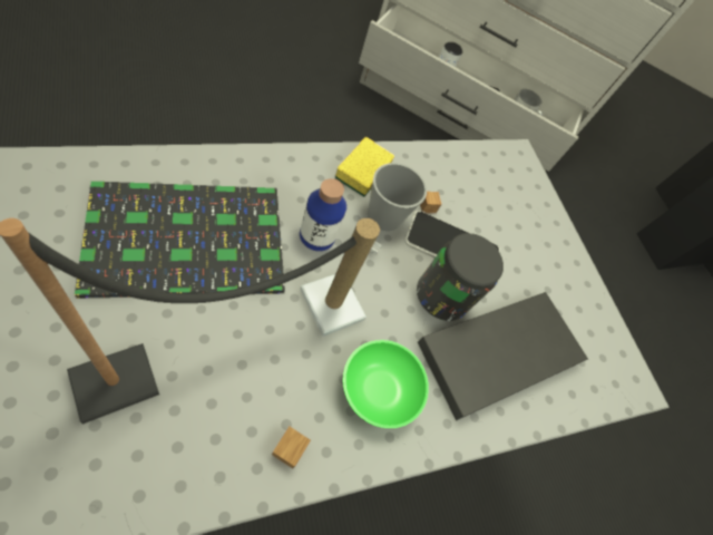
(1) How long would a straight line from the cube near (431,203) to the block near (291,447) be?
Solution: Roughly 41.8 centimetres.
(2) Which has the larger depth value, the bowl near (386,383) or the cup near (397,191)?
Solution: The cup.
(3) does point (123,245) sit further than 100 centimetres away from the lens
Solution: No.
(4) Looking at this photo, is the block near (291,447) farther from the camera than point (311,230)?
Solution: No.
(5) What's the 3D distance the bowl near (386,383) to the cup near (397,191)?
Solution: Roughly 29.6 centimetres.
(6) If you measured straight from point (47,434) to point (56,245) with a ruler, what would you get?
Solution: Roughly 23.0 centimetres.
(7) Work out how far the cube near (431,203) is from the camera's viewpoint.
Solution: Roughly 74.7 centimetres.
